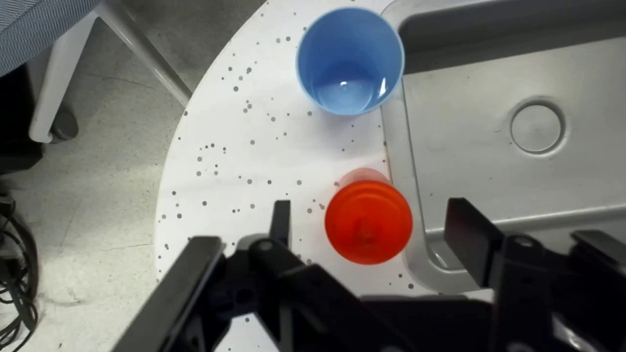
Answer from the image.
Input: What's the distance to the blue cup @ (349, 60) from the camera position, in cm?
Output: 23 centimetres, roughly.
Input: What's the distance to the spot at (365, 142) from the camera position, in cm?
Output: 23 centimetres, roughly.
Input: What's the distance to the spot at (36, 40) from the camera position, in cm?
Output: 38 centimetres, roughly.
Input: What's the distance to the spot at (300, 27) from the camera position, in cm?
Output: 23 centimetres, roughly.
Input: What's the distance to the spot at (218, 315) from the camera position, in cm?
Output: 10 centimetres, roughly.
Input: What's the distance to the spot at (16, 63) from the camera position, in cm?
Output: 39 centimetres, roughly.
